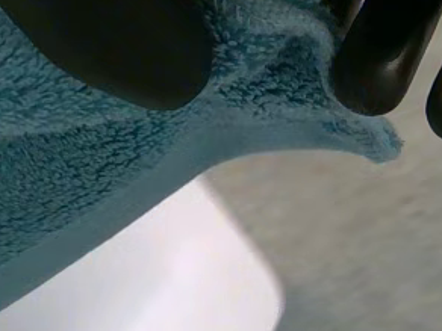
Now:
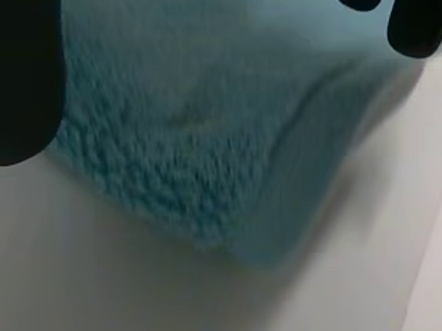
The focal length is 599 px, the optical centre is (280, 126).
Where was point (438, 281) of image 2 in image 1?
out of view
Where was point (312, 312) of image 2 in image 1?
out of view
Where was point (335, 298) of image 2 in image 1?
out of view
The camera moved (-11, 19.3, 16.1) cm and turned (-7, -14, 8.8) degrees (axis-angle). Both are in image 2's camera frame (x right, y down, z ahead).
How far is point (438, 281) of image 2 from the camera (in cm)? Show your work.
Match in image 1: out of view, so can't triangulate
Depth by eye ≈ 20.9 cm
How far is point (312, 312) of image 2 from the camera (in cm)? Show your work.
Match in image 1: out of view, so can't triangulate
Depth by eye ≈ 16.7 cm
